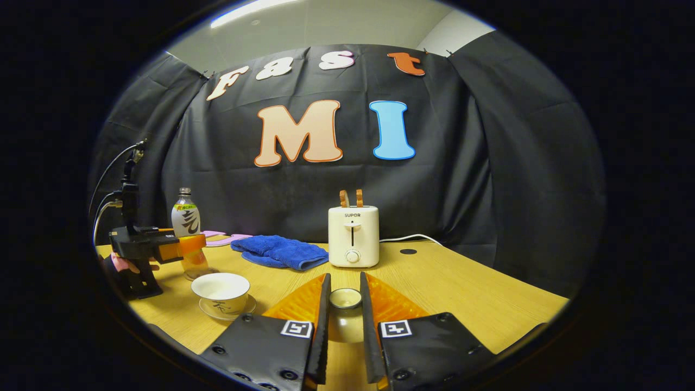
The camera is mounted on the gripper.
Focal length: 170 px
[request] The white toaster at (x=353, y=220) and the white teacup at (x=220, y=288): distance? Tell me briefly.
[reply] Straight-line distance, the white toaster at (x=353, y=220) to the white teacup at (x=220, y=288): 12.5 inches.
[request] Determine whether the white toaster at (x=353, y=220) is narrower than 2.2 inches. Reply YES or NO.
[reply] NO
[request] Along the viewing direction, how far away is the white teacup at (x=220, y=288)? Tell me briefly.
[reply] The white teacup at (x=220, y=288) lies at roughly 6.6 inches from the camera.
